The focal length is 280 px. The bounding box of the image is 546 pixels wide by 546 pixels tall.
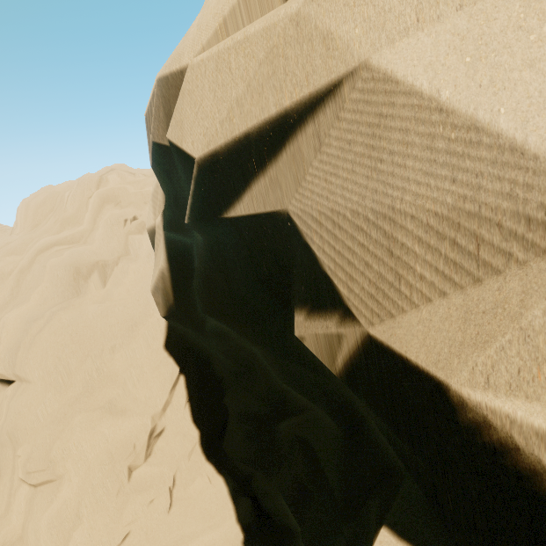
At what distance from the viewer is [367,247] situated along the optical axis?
4.15ft

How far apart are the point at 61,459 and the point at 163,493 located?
2933 mm

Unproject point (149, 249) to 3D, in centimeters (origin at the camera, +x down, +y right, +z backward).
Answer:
(-86, -447, -1024)

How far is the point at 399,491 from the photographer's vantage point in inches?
66.3

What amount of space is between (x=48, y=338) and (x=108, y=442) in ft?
11.3

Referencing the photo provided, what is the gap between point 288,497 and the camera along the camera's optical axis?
452cm

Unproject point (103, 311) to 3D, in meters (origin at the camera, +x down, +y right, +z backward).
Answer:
(1.21, -5.30, -8.80)

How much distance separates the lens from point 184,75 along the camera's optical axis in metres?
2.06

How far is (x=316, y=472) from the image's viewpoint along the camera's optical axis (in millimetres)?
3751

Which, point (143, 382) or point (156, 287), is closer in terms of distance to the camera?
point (156, 287)

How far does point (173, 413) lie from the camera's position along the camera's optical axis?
9251 millimetres

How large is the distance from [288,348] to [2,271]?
12.2 meters

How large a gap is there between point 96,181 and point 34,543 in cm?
1156

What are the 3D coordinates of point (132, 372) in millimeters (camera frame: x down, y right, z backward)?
(2989, -4226, -8449)

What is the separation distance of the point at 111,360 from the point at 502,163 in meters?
9.87

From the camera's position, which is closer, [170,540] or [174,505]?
[170,540]

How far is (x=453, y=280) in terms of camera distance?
0.99 m

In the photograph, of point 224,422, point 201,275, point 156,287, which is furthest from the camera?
point 224,422

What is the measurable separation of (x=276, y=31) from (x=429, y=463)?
218 cm

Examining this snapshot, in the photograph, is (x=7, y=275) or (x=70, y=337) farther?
(x=7, y=275)

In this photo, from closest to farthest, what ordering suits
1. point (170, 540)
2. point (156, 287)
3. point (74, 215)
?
point (156, 287)
point (170, 540)
point (74, 215)

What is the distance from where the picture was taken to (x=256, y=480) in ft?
29.4

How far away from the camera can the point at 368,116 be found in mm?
1177
